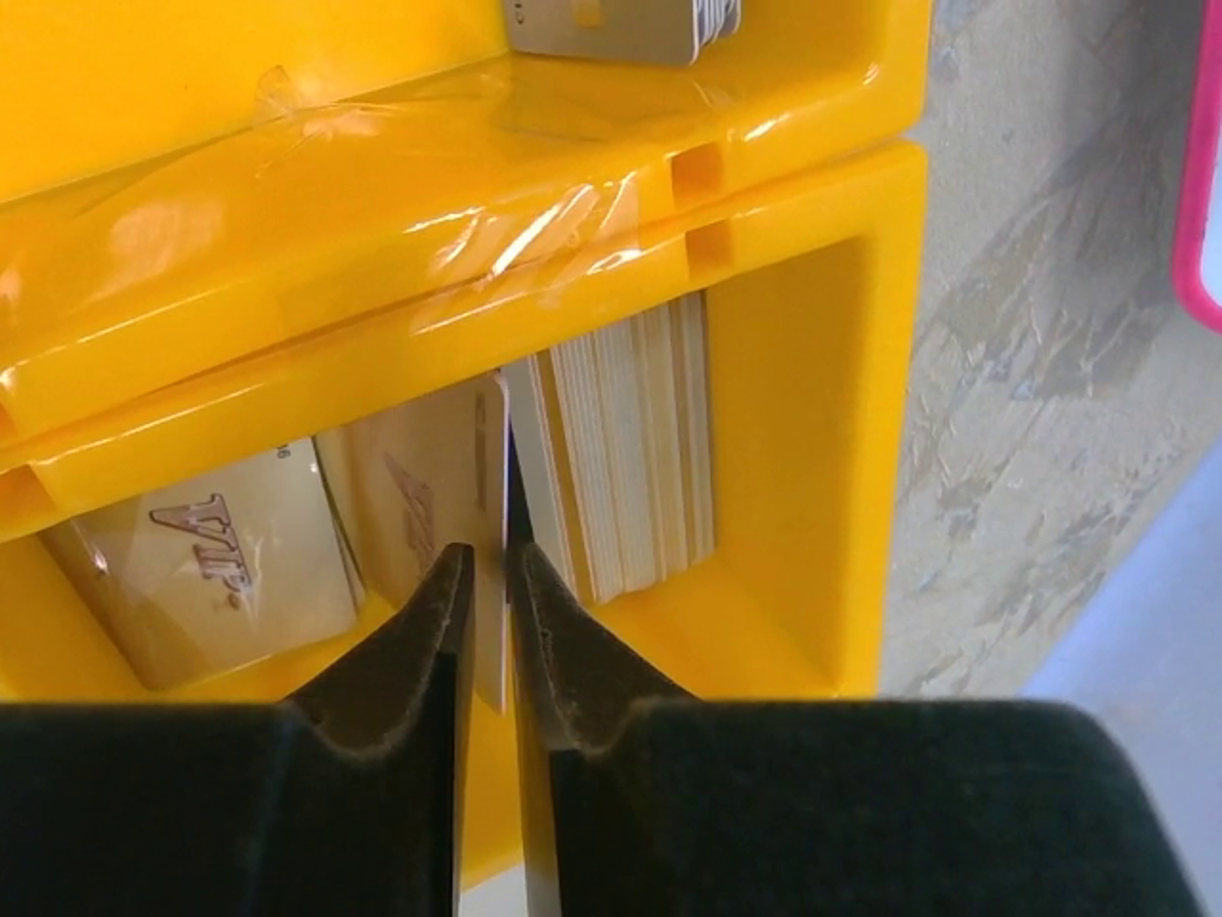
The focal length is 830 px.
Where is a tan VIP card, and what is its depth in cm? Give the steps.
Position in the image: (207, 562)
Edges: (98, 613), (337, 531)
Apparent size = √((337 − 98)² + (613 − 531)²) = 253 px
Actual size ≈ 5.7 cm
Distance from the camera = focal length × actual size / apparent size = 830 × 5.7 / 253 = 18.7 cm
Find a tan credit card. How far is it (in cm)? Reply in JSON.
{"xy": [415, 463], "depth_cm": 16.5}
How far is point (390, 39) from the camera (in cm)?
15.1
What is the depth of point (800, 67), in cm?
10.8
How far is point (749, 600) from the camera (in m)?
0.213
